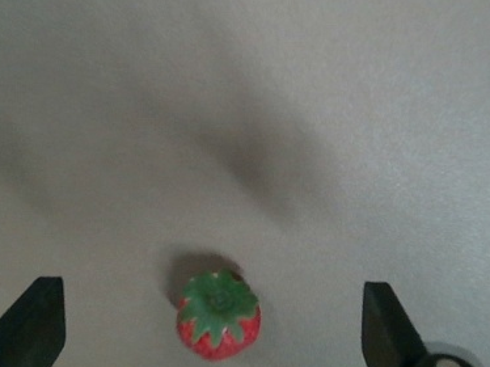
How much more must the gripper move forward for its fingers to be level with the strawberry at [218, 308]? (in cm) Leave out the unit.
2.8
